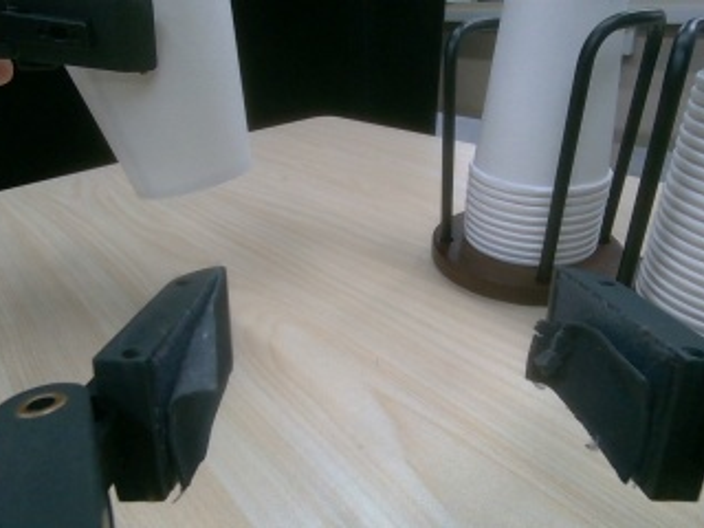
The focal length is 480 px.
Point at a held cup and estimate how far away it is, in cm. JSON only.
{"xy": [172, 100], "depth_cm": 17.8}
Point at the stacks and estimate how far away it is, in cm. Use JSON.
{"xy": [542, 144], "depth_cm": 22.8}
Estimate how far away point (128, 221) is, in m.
0.37
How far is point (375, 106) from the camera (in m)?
1.35
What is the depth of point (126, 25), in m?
0.15
